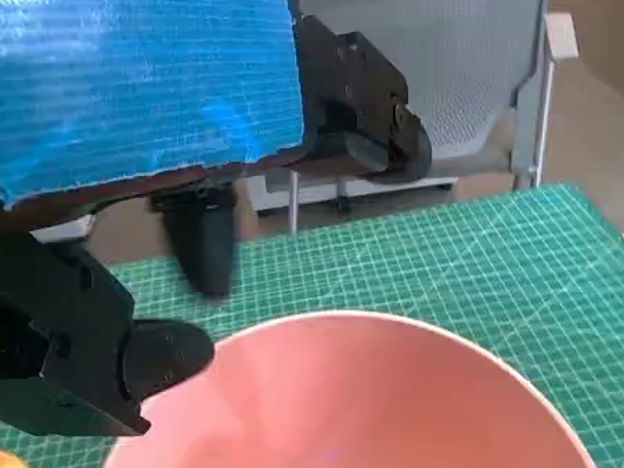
What is the depth value of point [516, 68]? Roughly is fine.

Estimated at 920 mm.

Who's closer to the camera, point [447, 208] or point [605, 107]?

The closer one is point [447, 208].

Camera distance of point [565, 51]? Roughly is fine.

Roughly 965 mm from the viewpoint.

